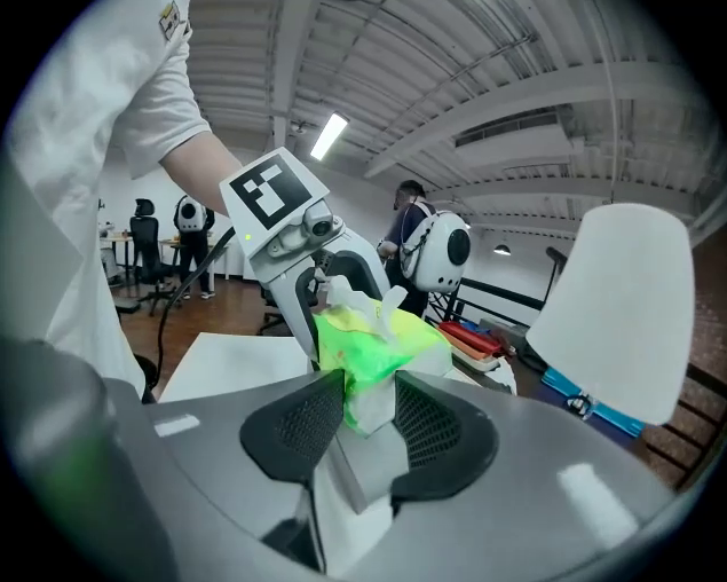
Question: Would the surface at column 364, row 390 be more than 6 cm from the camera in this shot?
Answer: yes

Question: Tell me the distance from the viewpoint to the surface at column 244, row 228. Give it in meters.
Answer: 0.110 m

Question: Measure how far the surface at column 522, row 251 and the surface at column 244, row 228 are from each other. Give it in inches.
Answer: 229.8 in

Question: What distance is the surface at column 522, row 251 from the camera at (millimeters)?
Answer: 3690 mm

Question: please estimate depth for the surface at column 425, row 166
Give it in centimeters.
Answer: 289.5 cm

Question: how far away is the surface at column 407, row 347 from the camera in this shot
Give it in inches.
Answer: 4.2 in

